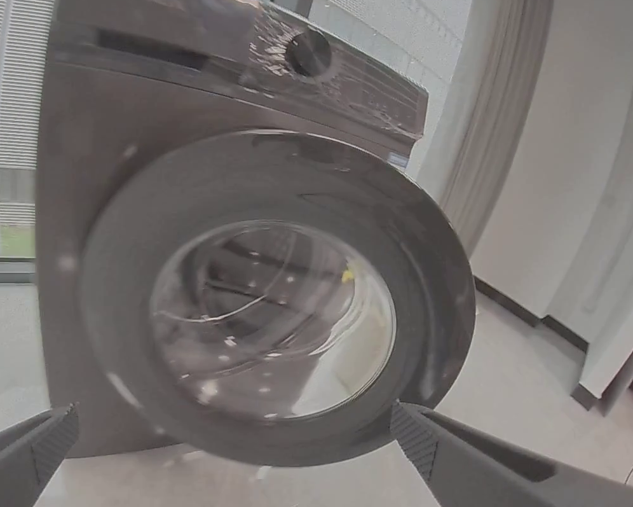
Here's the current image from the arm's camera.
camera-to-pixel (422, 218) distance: 32.2 cm
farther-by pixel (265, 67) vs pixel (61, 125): 10.1 cm
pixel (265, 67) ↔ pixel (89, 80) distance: 19.7 cm
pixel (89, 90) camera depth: 24.9 cm
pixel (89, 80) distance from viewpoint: 24.4 cm
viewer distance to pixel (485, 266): 259.9 cm
